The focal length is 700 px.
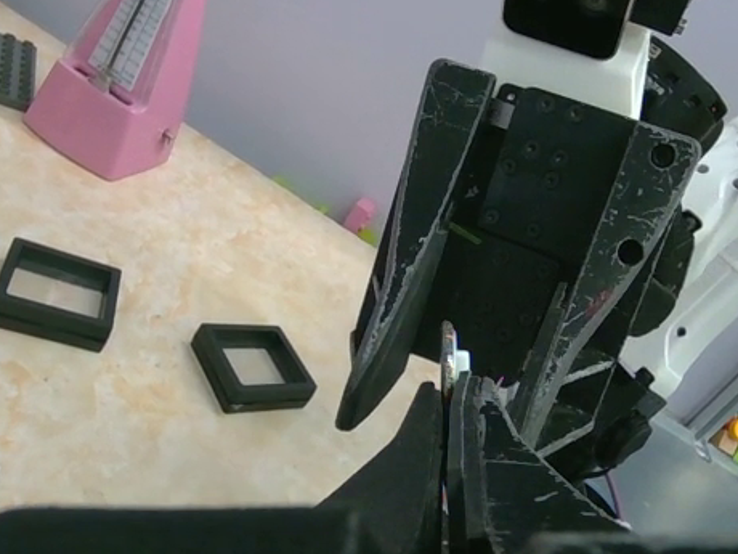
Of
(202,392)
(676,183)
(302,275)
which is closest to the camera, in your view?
(676,183)

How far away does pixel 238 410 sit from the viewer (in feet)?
1.610

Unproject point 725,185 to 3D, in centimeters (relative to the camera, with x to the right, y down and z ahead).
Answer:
(20.1, -5.2, 37.0)

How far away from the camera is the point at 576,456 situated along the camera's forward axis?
1.737ft

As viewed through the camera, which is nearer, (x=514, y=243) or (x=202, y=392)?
(x=514, y=243)

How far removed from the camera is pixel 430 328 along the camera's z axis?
0.798 feet

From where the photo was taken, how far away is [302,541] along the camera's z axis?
0.033 m

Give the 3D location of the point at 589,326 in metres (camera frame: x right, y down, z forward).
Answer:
(0.064, 0.014, 0.196)

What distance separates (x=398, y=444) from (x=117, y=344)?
423mm

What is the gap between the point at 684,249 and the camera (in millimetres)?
348

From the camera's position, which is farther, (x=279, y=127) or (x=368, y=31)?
(x=279, y=127)

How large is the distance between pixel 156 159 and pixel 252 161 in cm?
20.0

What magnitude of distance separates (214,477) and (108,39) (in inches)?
15.38

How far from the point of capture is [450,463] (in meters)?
0.097

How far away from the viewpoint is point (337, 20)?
802 mm

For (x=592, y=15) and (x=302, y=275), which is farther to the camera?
(x=302, y=275)

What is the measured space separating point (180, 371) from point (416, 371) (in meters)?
0.234

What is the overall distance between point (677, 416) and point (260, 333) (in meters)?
0.592

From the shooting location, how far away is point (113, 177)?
0.644 meters

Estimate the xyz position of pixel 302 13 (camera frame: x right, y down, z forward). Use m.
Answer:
(-0.072, -0.296, 0.809)

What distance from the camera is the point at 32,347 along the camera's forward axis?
454 millimetres

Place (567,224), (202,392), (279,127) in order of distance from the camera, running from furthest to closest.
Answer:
(279,127) > (202,392) > (567,224)

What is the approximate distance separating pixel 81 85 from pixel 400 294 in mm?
521
